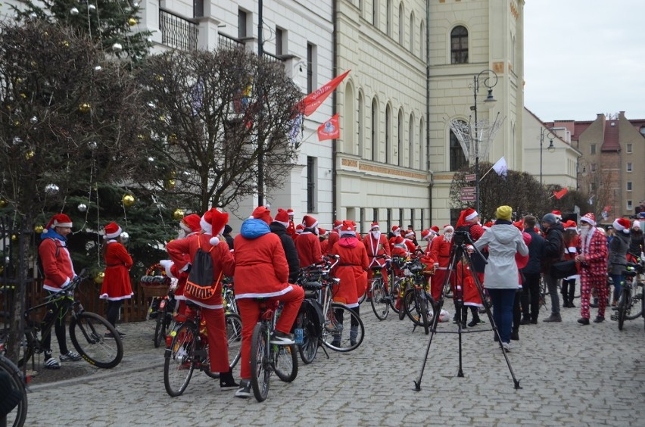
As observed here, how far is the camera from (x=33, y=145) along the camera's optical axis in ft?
30.3

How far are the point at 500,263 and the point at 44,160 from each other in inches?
232

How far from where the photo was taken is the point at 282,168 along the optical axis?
57.9ft

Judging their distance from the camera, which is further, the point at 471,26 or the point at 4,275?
the point at 471,26

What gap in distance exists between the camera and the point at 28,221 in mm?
9953

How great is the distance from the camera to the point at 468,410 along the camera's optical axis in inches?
306

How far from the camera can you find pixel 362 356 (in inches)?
438

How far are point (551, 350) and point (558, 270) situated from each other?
3665 millimetres

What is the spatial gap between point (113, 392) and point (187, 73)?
7177 mm

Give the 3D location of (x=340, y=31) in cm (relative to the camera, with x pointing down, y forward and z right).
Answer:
(-721, 3353, 70)

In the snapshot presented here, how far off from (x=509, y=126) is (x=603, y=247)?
39952mm

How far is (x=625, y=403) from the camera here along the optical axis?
8117mm

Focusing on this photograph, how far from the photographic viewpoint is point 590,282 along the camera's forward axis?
591 inches

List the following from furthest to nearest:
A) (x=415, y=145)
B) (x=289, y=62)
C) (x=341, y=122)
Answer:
(x=415, y=145), (x=341, y=122), (x=289, y=62)

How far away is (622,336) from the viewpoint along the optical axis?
1317cm

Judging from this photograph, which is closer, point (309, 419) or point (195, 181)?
point (309, 419)

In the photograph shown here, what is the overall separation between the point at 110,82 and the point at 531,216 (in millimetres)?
7841

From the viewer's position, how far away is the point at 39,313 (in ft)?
48.7

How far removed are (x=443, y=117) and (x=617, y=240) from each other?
35.1 m

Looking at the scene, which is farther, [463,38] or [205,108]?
[463,38]

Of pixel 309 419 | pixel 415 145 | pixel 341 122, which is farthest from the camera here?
pixel 415 145

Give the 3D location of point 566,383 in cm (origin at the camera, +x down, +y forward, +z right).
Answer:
(182, 907, 261)

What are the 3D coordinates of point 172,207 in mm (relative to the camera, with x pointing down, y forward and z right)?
(-122, 16000, -2823)
